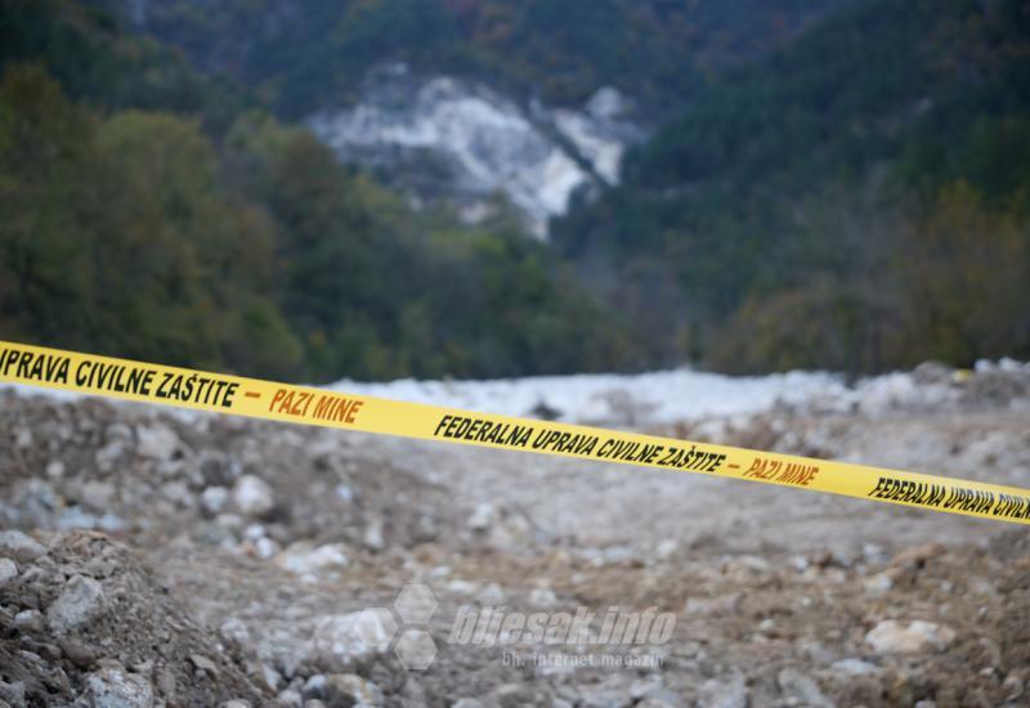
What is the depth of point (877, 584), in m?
5.910
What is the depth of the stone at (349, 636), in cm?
457.4
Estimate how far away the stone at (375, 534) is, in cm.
829.7
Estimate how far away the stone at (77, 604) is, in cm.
388.1
